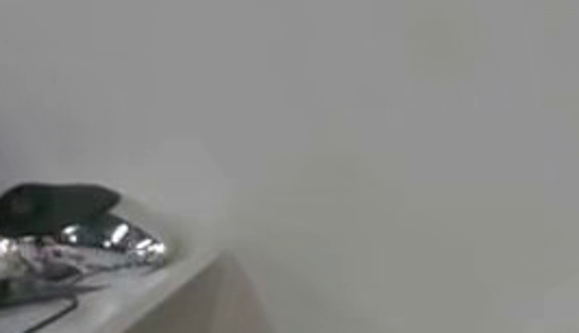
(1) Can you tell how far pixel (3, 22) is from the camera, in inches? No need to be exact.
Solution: roughly 31 in
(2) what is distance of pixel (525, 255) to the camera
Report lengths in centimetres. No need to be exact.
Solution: roughly 68 cm
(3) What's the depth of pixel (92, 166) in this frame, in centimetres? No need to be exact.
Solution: roughly 78 cm
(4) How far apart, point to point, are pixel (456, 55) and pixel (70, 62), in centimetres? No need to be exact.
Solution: roughly 38 cm
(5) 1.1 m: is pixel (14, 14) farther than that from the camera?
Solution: no
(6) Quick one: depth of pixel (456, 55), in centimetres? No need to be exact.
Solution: roughly 67 cm
